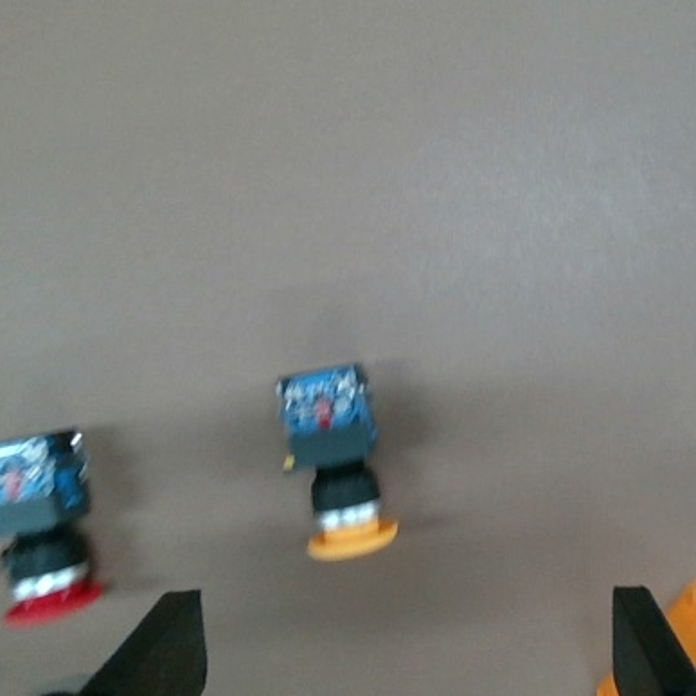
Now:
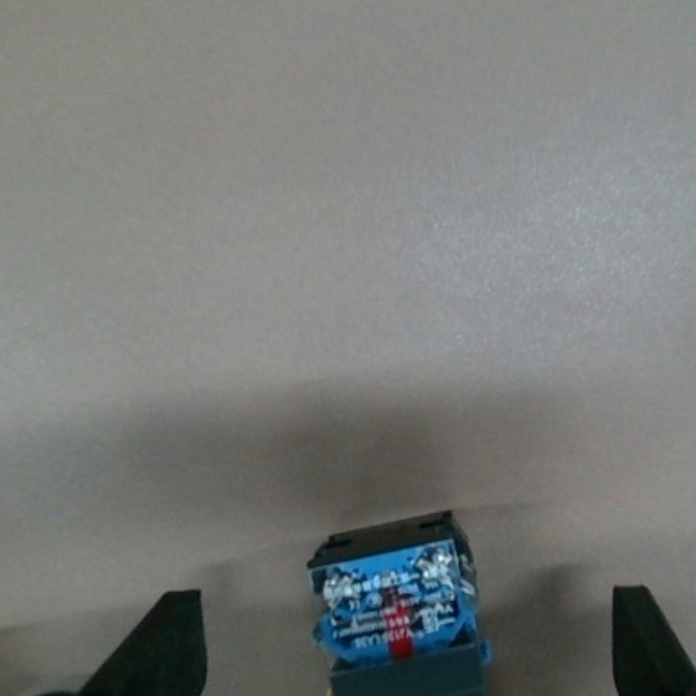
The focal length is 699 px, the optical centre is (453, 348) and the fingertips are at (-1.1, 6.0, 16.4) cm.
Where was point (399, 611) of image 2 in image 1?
[323, 405]
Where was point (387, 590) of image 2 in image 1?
[318, 396]
